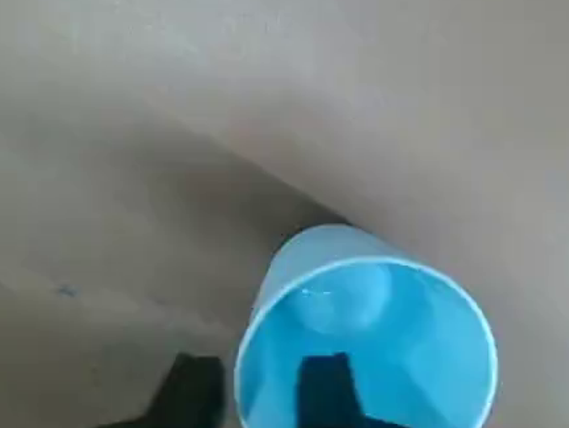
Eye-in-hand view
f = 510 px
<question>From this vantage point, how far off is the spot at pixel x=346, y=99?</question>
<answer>about 0.210 m</answer>
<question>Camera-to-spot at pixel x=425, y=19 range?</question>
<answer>about 0.205 m</answer>
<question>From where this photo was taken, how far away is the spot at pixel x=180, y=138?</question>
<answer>about 0.210 m</answer>
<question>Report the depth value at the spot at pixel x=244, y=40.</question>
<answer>about 0.203 m</answer>
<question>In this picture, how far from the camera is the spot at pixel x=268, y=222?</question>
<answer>about 0.219 m</answer>
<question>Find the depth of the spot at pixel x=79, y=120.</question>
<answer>about 0.206 m</answer>
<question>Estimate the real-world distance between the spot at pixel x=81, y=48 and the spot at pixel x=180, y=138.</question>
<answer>about 0.051 m</answer>
